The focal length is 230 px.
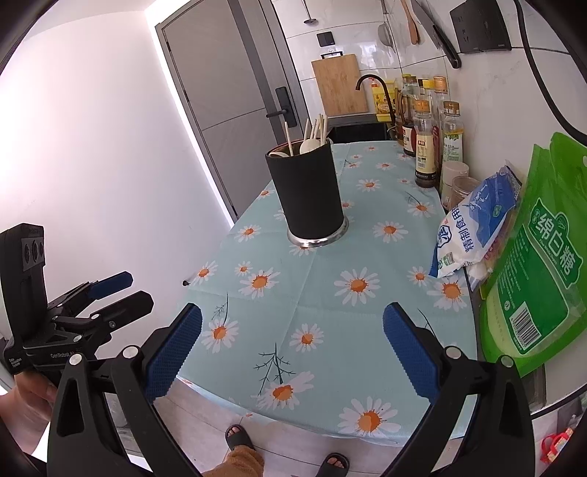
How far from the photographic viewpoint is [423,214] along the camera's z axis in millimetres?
377

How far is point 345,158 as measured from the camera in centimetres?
69.5

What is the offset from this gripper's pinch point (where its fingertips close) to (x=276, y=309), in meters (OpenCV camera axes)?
(-0.022, 0.058, 0.183)

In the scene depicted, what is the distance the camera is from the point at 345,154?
72.6 centimetres

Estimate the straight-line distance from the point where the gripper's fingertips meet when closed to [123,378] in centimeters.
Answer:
9.9

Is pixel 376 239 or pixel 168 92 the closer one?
pixel 376 239

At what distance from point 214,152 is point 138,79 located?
0.906m

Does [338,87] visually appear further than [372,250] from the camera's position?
Yes

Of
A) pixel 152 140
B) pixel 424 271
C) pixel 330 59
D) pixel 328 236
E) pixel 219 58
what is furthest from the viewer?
pixel 152 140

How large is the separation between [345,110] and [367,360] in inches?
50.96

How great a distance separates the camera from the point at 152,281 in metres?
1.367

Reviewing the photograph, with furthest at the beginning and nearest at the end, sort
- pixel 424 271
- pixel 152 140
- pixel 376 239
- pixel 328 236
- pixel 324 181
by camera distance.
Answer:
1. pixel 152 140
2. pixel 328 236
3. pixel 376 239
4. pixel 324 181
5. pixel 424 271

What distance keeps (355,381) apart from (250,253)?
0.989 ft

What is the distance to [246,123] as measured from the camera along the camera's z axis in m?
1.403

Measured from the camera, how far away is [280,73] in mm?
1092

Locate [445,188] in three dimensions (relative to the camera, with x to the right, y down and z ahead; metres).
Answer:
(0.289, -0.104, 0.341)

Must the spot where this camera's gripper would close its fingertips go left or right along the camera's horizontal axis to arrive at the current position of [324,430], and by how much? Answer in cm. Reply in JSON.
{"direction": "right", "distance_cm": 3.3}

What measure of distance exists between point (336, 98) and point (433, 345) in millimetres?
1355

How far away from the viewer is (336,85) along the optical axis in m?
1.028

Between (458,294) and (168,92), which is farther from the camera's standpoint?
(168,92)

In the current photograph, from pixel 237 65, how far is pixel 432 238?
151.9 cm

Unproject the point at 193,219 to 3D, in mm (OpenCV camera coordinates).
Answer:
(-790, -193, 1702)

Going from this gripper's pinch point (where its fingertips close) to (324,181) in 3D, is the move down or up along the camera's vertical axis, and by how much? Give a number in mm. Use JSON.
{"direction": "up", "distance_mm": 133}

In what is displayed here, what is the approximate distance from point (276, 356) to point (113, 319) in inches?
7.69

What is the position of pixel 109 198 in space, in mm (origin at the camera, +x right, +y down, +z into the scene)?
(-1122, -280, 1033)

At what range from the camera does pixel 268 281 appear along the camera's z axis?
0.360 meters

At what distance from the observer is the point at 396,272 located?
11.85 inches
